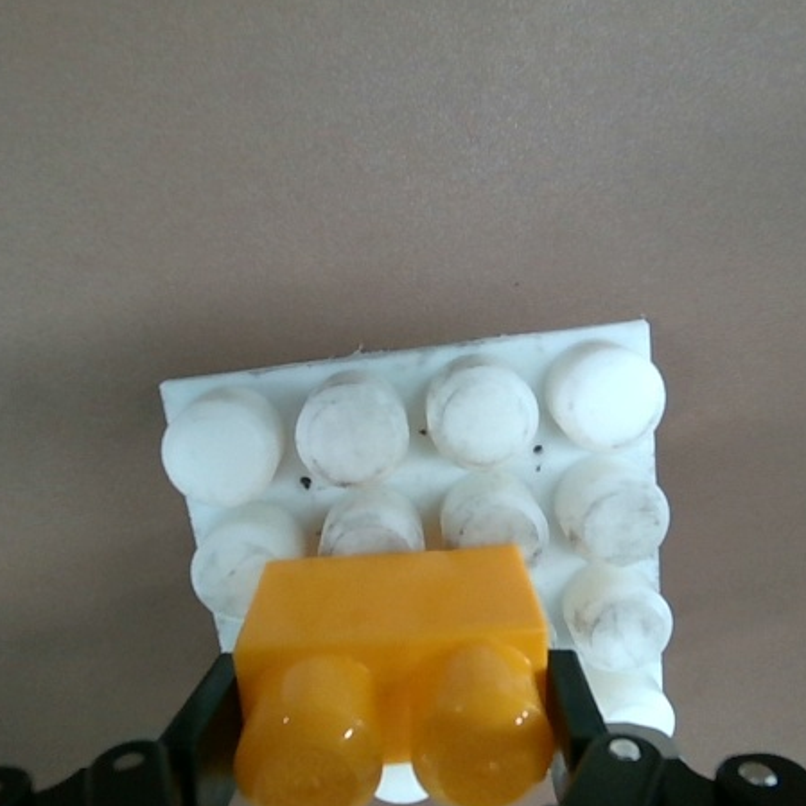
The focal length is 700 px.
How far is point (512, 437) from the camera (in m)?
0.16
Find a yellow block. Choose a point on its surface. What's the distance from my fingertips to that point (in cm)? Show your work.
Where the fingertips would meet: pixel (399, 680), depth ≈ 16.4 cm
Yellow block: pixel (376, 659), depth ≈ 13.6 cm
Forward = object depth - fingertip depth = 13.6 - 16.4 = -2.8 cm
Right of the fingertips ≈ -0.3 cm
Down from the fingertips ≈ -1.5 cm
Total distance = √(forward² + right² + down²) = √((-2.8)² + (-0.3)² + (-1.5)²) = 3.2 cm
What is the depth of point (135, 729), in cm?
20.0
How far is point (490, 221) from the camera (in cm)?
17.2
